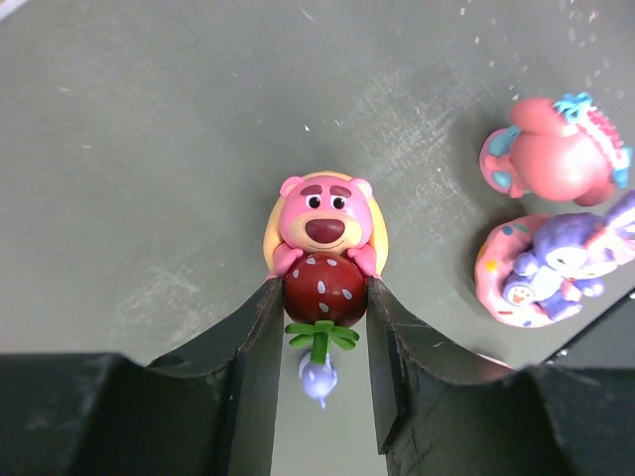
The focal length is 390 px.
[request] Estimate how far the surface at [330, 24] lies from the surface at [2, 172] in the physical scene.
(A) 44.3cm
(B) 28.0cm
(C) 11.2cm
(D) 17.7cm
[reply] D
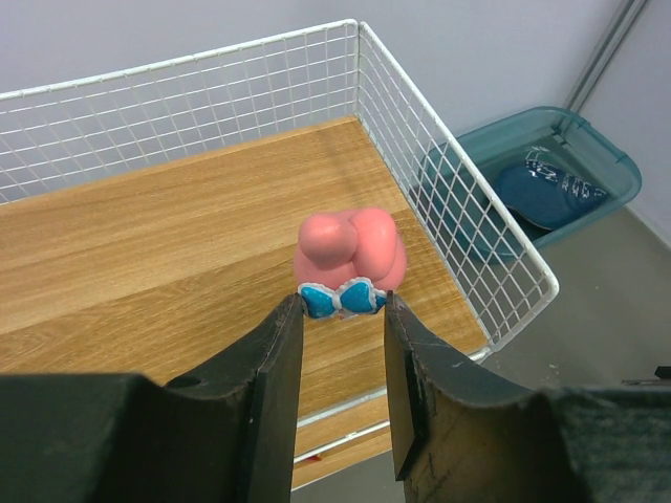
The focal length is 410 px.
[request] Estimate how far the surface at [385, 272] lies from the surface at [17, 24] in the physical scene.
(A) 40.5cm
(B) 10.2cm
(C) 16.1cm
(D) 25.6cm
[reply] A
